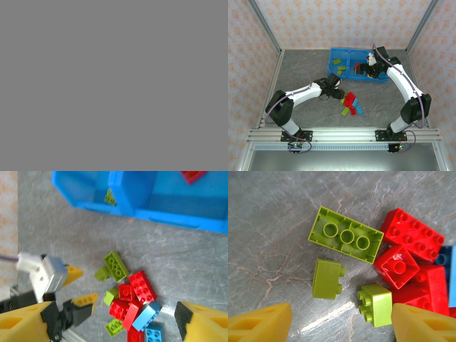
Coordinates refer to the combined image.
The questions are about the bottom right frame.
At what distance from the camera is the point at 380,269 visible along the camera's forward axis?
5.65 inches

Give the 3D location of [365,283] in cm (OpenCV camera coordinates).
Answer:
(2.5, 3.0, 16.1)

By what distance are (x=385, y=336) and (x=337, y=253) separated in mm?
116

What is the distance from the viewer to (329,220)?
13.6 cm

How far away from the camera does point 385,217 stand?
160 mm

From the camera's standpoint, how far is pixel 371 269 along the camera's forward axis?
0.161m

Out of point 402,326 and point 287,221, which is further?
point 287,221

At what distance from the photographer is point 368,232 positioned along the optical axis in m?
0.143

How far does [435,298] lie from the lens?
14.4cm

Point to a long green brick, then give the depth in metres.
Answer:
[346, 235], 0.139 metres

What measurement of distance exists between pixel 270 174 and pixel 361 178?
0.089 m

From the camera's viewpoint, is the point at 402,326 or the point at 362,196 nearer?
the point at 402,326

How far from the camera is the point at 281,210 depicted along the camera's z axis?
13.7cm

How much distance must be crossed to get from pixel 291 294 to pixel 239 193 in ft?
0.346

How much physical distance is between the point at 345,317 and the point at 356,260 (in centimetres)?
6.4

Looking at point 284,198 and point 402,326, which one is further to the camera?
point 284,198

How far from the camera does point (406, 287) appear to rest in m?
0.150

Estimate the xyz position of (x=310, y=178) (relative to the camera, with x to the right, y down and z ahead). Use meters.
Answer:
(-0.031, -0.077, 0.140)
